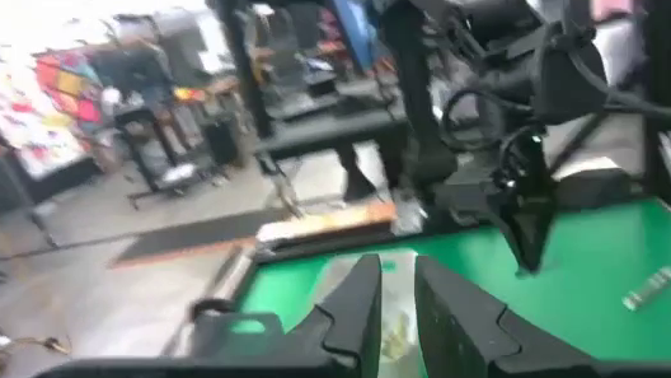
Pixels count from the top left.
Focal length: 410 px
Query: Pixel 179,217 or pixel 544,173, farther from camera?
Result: Pixel 179,217
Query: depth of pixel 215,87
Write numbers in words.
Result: Five hundred centimetres
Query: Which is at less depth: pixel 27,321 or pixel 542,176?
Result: Pixel 542,176
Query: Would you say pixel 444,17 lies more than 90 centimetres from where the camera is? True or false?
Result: False
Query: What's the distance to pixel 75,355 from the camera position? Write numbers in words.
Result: Two hundred twenty-six centimetres
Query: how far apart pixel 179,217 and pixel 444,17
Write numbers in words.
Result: Three hundred sixty-three centimetres
